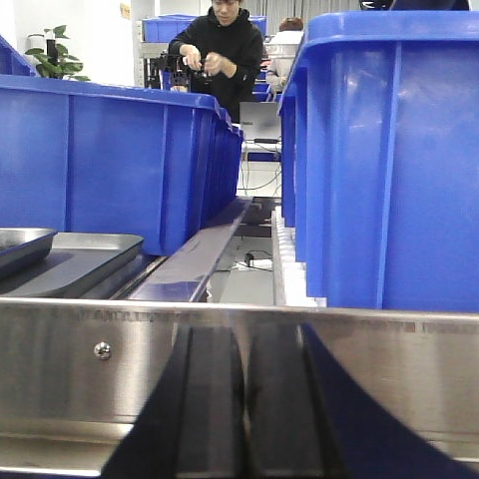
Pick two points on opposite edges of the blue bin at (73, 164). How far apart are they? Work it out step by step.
Actual span ≈ 15.6 cm
Endpoints: (66, 231), (82, 83)
Apparent span = √((82 - 66)² + (231 - 83)²) = 149 px
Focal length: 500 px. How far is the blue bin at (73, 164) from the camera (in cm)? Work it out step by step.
Distance = focal length × actual span / apparent span = 500 × 15.6 / 149 = 52.3 cm
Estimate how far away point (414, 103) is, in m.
0.250
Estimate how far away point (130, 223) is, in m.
0.540
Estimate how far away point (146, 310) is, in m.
0.268
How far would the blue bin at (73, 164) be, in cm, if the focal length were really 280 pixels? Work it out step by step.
Distance = focal length × actual span / apparent span = 280 × 15.6 / 149 = 29.3 cm
